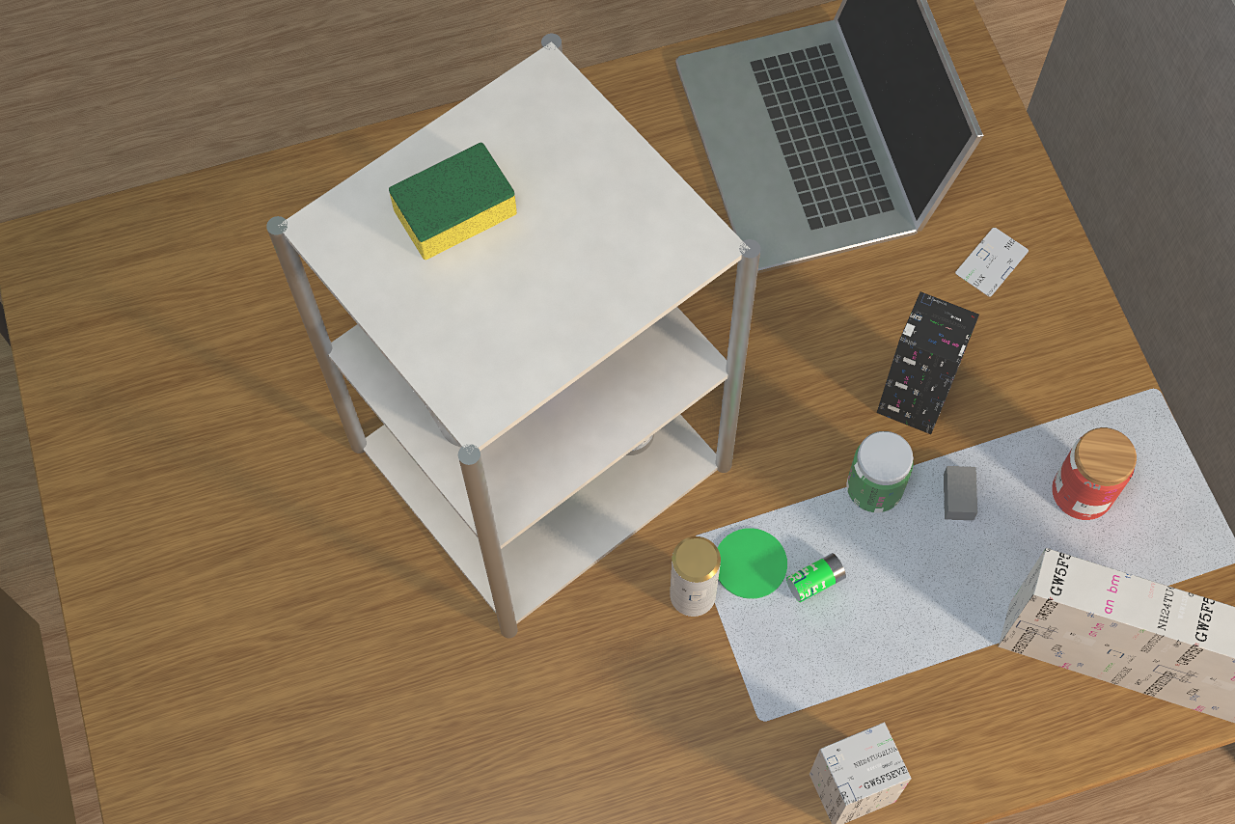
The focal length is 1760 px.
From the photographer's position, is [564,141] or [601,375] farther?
[601,375]

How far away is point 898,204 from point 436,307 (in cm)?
83.9

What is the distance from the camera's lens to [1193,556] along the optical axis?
6.729 feet

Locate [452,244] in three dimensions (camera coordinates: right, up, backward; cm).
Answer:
(-15.1, 15.4, -161.4)

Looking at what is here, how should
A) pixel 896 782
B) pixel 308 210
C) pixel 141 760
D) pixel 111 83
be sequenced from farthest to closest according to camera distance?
pixel 111 83, pixel 141 760, pixel 896 782, pixel 308 210

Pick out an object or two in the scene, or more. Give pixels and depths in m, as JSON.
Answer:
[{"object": "coaster", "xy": [752, 563], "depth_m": 2.048}, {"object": "block", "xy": [960, 493], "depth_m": 2.056}]

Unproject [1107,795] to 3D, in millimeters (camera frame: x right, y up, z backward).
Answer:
(742, -581, -2667)

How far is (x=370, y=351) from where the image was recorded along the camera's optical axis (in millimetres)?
1867

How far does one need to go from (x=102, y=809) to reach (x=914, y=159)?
1228mm

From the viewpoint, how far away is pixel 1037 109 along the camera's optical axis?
9.170ft

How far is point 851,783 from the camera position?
5.981 feet

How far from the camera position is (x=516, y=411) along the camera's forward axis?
5.093 ft

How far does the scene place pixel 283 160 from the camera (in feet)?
7.48

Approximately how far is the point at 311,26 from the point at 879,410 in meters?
1.60

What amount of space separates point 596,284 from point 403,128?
78.3 centimetres

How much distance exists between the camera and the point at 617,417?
183.4 cm

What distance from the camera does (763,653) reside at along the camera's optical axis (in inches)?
79.09

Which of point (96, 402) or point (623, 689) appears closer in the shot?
point (623, 689)
